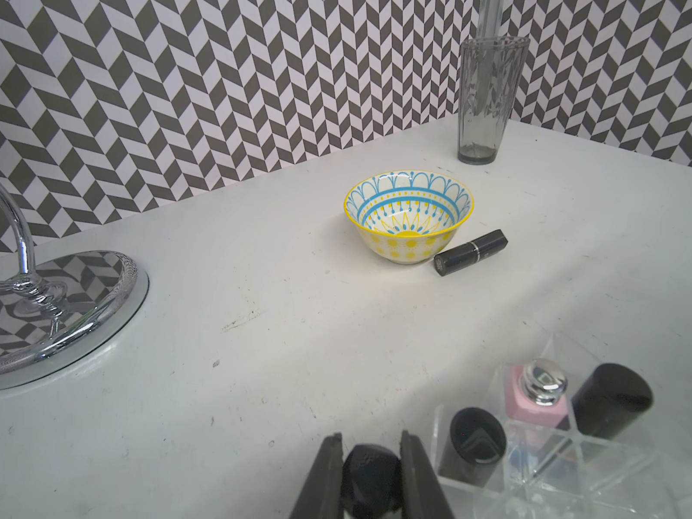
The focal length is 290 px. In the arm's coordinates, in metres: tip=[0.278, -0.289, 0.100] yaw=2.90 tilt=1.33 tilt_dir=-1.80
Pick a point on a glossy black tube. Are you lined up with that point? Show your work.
Glossy black tube: at (371, 477)
Going straight down, the gripper lands at: (374, 517)
Gap right in the image ≈ 0.002 m
Gap up in the image ≈ -0.014 m (measured in the arm's xy plane; from this camera angle, the point appears above the landing spot)
Image right, in the arm's axes = (cos(yaw), sin(yaw)) = (cos(2.90), sin(2.90)) = (-0.971, 0.239)
Image up, in the arm's axes = (-sin(yaw), cos(yaw)) = (-0.239, -0.971)
Move = gap right · image right + gap up · image up = 0.002 · (-0.971, 0.239) + (-0.014) · (-0.239, -0.971) = (0.001, 0.014) m
Target = tip + move = (0.278, -0.289) + (0.001, 0.014) = (0.279, -0.275) m
Length of the move = √(0.001² + 0.014²) = 0.014 m
Lined up (within 0.02 m)? 0.014 < 0.02, so yes
